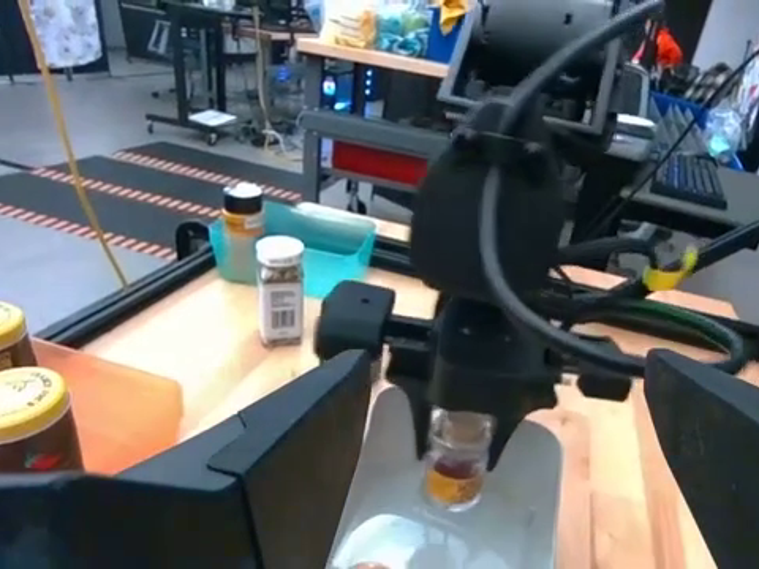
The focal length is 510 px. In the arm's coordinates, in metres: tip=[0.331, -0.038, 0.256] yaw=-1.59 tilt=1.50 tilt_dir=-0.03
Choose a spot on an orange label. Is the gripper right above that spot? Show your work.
Orange label: pixel (454, 490)
Going straight down, the gripper lands: below the image
Error right in the image ≈ 0.022 m
Error up in the image ≈ 0.153 m
Image right, in the arm's axes = (cos(yaw), sin(yaw)) = (cos(-1.59), sin(-1.59)) = (-0.019, -1.000)
Image up, in the arm's axes = (-sin(yaw), cos(yaw)) = (1.000, -0.019)
Move = error right * image right + error up * image up = 0.022 * (-0.019, -1.000) + 0.153 * (1.000, -0.019) = (0.153, -0.025) m
Goal = tip + move = (0.331, -0.038) + (0.153, -0.025) = (0.484, -0.063) m
Distance to move = sqrt(0.153^2 + (-0.025)^2) = 0.155 m
Lined up (within 0.02 m)? 0.155 >= 0.02, so no
